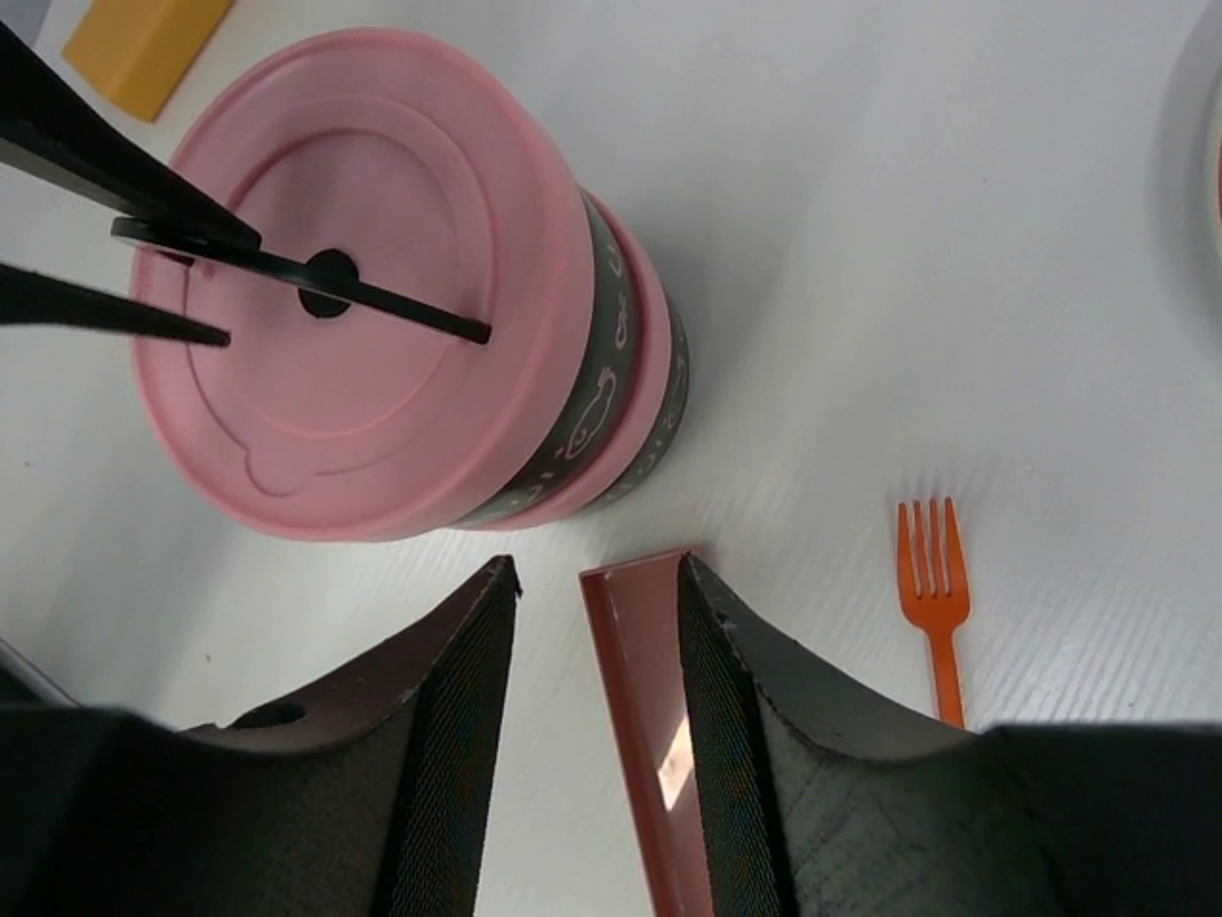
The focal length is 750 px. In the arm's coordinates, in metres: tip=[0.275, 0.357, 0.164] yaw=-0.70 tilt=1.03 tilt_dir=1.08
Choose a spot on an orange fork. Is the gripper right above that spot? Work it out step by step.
Orange fork: at (938, 595)
Spot straight below the gripper: (718, 562)
Error right in the image ≈ 0.079 m
Error up in the image ≈ -0.011 m
Image right, in the arm's axes = (cos(yaw), sin(yaw)) = (cos(-0.70), sin(-0.70)) = (0.765, -0.644)
Image up, in the arm's axes = (-sin(yaw), cos(yaw)) = (0.644, 0.765)
Move = error right × image right + error up × image up = 0.079 × (0.765, -0.644) + (-0.011) × (0.644, 0.765) = (0.053, -0.059) m
New position = tip + move = (0.275, 0.357) + (0.053, -0.059) = (0.328, 0.298) m
Distance to move = √(0.053² + (-0.059)²) = 0.079 m
Lined up (within 0.02 m)? 0.079 ≥ 0.02, so no
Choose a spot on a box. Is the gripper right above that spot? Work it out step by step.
Box: at (613, 381)
Spot straight below the gripper: (718, 562)
Error right in the image ≈ -0.011 m
Error up in the image ≈ 0.050 m
Image right, in the arm's axes = (cos(yaw), sin(yaw)) = (cos(-0.70), sin(-0.70)) = (0.765, -0.644)
Image up, in the arm's axes = (-sin(yaw), cos(yaw)) = (0.644, 0.765)
Move = error right × image right + error up × image up = -0.011 × (0.765, -0.644) + 0.050 × (0.644, 0.765) = (0.024, 0.045) m
New position = tip + move = (0.275, 0.357) + (0.024, 0.045) = (0.299, 0.402) m
Distance to move = √(0.024² + 0.045²) = 0.051 m
Lined up (within 0.02 m)? 0.051 ≥ 0.02, so no
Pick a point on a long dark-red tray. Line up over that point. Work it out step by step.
Long dark-red tray: at (659, 747)
Spot straight below the gripper: (718, 562)
Error right in the image ≈ -0.024 m
Error up in the image ≈ -0.071 m
Image right, in the arm's axes = (cos(yaw), sin(yaw)) = (cos(-0.70), sin(-0.70)) = (0.765, -0.644)
Image up, in the arm's axes = (-sin(yaw), cos(yaw)) = (0.644, 0.765)
Move = error right × image right + error up × image up = -0.024 × (0.765, -0.644) + (-0.071) × (0.644, 0.765) = (-0.064, -0.039) m
New position = tip + move = (0.275, 0.357) + (-0.064, -0.039) = (0.211, 0.318) m
Distance to move = √((-0.064)² + (-0.039)²) = 0.075 m
Lined up before the move (within 0.02 m)? 0.075 ≥ 0.02, so no
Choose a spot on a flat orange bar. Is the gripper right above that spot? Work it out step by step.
Flat orange bar: at (147, 42)
Spot straight below the gripper: (718, 562)
Error right in the image ≈ -0.278 m
Error up in the image ≈ 0.255 m
Image right, in the arm's axes = (cos(yaw), sin(yaw)) = (cos(-0.70), sin(-0.70)) = (0.765, -0.644)
Image up, in the arm's axes = (-sin(yaw), cos(yaw)) = (0.644, 0.765)
Move = error right × image right + error up × image up = -0.278 × (0.765, -0.644) + 0.255 × (0.644, 0.765) = (-0.048, 0.374) m
New position = tip + move = (0.275, 0.357) + (-0.048, 0.374) = (0.227, 0.731) m
Distance to move = √((-0.048)² + 0.374²) = 0.377 m
Lined up (within 0.02 m)? 0.377 ≥ 0.02, so no
